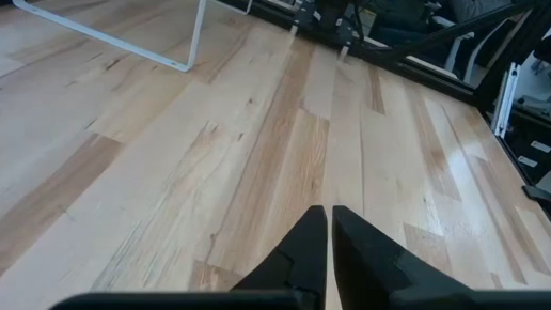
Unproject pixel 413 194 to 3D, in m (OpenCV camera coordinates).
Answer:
(0.158, 0.044, 0.383)

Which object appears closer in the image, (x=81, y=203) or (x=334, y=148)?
(x=81, y=203)

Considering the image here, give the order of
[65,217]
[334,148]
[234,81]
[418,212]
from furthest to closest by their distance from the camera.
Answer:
1. [234,81]
2. [334,148]
3. [418,212]
4. [65,217]

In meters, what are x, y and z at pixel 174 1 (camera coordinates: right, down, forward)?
(-0.172, -0.264, 0.609)

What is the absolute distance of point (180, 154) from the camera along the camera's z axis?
1.034 feet

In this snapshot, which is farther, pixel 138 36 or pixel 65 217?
pixel 138 36

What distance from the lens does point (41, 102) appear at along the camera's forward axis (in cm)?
31.3

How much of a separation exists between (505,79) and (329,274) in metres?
0.608

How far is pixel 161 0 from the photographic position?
0.593 metres

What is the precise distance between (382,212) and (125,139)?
250mm

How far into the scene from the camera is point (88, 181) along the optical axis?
10.35 inches

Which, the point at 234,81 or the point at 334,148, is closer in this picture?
the point at 334,148

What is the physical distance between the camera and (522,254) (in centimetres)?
35.5

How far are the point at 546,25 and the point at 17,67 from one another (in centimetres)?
78.9

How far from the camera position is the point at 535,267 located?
0.344m

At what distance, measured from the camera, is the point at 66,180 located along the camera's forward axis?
258 mm

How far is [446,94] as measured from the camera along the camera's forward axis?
0.706 meters

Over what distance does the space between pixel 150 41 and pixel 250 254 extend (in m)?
0.340

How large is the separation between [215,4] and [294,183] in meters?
0.478

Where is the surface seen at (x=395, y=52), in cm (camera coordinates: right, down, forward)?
(24.5, -20.7, 68.8)

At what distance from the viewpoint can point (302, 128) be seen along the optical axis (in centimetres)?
41.5

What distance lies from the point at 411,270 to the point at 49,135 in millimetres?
305

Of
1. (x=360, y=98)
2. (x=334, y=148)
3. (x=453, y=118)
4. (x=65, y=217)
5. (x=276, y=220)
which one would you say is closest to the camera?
(x=65, y=217)
